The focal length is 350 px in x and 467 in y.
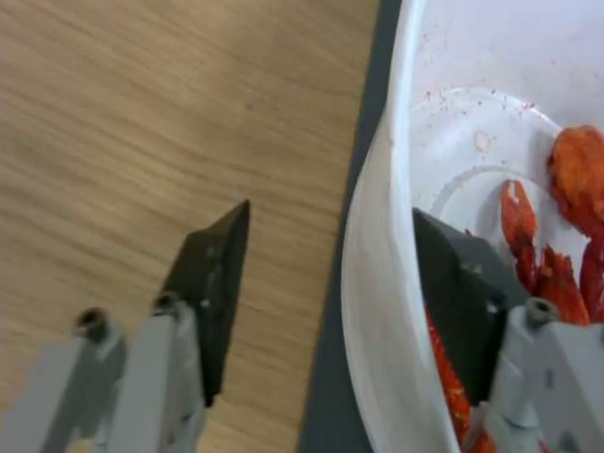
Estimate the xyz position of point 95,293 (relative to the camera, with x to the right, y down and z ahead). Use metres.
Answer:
(-0.082, 0.020, 0.137)

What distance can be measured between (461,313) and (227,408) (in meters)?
0.094

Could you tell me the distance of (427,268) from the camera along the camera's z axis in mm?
119

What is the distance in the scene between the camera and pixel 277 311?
0.508 feet

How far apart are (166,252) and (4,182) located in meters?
0.066

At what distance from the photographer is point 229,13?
183mm

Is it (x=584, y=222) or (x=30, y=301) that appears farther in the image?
(x=584, y=222)

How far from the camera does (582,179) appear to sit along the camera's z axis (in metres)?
0.177

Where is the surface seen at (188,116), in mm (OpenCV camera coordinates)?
(-53, -39, 164)

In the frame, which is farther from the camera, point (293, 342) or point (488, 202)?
point (488, 202)

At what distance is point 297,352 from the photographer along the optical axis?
0.153m

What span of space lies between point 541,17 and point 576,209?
7.5 centimetres

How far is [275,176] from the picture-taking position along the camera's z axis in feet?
0.555

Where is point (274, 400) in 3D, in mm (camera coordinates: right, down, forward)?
(-12, 55, 146)

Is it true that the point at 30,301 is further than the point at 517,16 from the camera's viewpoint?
No

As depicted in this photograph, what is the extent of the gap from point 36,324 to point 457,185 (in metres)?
0.194

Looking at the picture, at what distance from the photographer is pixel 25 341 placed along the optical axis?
0.420ft

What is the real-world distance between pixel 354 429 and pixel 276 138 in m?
0.108

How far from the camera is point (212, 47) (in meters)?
0.176

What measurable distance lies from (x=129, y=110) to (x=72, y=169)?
31 mm

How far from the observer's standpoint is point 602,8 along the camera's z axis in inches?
6.34
